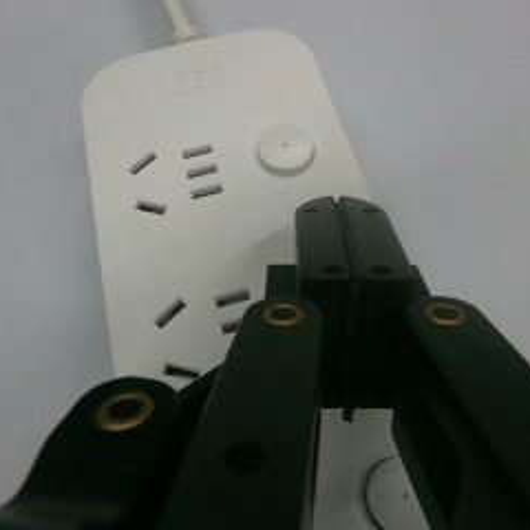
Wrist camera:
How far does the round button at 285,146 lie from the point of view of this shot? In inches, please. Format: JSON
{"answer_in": 5.0}
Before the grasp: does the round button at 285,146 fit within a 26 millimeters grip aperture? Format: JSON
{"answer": true}
